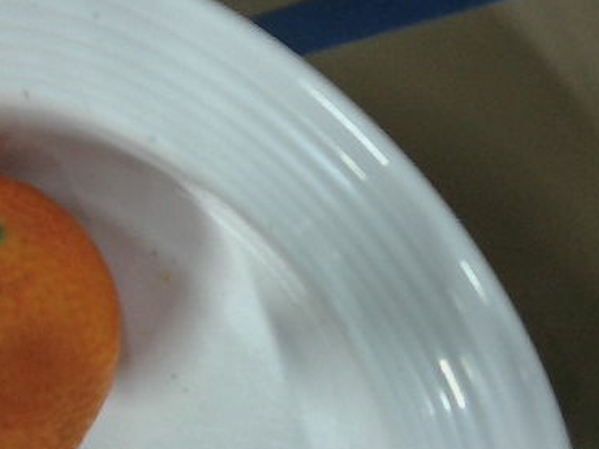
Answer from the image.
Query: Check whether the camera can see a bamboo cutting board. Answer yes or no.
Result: No.
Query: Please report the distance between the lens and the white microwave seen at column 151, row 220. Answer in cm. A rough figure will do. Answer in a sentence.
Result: The camera can't see the white microwave from here.
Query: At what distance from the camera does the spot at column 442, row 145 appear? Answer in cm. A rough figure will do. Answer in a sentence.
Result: It's 14 cm away.
